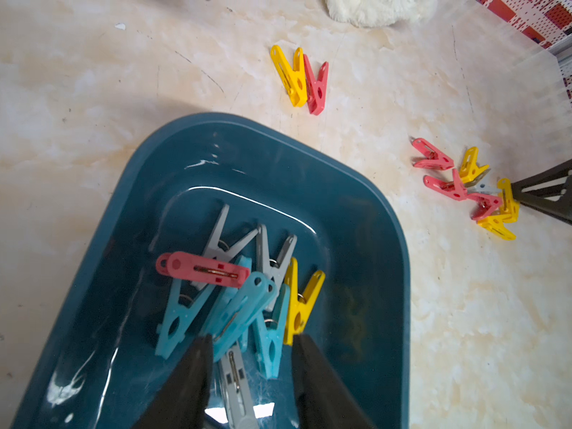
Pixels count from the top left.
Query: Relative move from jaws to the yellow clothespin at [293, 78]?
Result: Right 3.9 cm, up 9.1 cm and forward 18.1 cm.
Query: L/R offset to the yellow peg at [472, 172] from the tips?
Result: Right 26.9 cm.
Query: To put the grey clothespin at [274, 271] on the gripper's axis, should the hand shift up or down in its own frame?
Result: Down.
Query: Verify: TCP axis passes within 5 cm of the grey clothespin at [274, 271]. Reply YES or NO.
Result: YES.
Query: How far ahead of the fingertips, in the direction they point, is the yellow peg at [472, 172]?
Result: 21.8 cm.
